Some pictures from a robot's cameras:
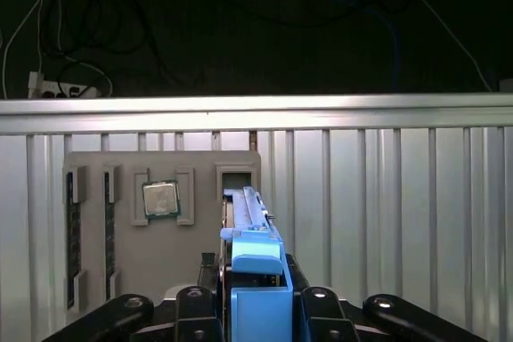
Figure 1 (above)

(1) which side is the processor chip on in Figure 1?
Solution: left
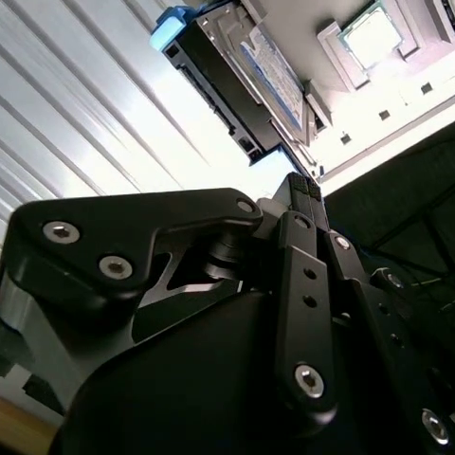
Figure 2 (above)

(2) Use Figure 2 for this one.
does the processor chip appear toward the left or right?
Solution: right
